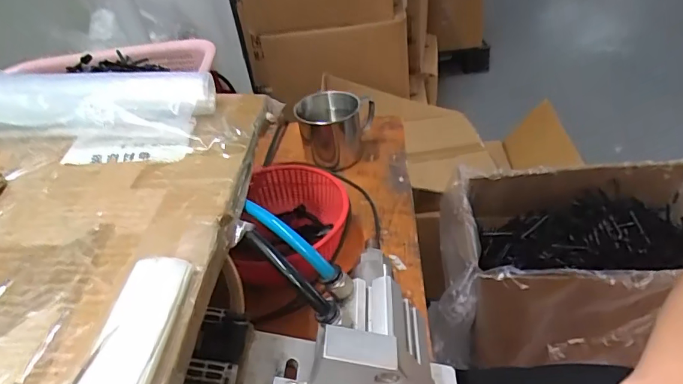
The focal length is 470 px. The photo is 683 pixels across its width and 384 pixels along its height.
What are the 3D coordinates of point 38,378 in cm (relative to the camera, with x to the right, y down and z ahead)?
(-12.3, 7.6, 19.0)

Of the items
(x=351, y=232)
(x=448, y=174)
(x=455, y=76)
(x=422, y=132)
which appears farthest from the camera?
(x=455, y=76)

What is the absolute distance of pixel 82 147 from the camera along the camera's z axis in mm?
326

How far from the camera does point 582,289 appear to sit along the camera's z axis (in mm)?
715

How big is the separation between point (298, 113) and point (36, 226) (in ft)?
0.99

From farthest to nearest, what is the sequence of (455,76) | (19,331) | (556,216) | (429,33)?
1. (455,76)
2. (429,33)
3. (556,216)
4. (19,331)

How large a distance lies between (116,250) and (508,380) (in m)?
0.40

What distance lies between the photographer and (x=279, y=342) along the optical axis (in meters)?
0.30

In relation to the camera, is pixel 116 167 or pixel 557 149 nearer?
pixel 116 167

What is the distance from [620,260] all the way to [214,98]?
31.00 inches

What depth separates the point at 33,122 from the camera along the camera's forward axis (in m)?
0.33

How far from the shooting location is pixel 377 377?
0.765 feet

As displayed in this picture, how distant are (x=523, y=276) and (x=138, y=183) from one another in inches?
23.79

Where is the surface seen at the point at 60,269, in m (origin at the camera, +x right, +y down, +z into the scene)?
(-0.142, 0.039, 0.238)

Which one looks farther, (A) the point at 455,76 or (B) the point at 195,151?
(A) the point at 455,76

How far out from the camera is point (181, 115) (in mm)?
333

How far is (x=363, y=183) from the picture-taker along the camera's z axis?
0.51 m

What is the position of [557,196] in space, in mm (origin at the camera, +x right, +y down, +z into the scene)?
(453, 9, 987)

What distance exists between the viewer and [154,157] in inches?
12.62

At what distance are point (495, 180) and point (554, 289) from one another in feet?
0.94

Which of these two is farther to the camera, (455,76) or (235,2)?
(455,76)

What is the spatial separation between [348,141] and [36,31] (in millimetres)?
1080

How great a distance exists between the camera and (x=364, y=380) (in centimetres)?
23.6
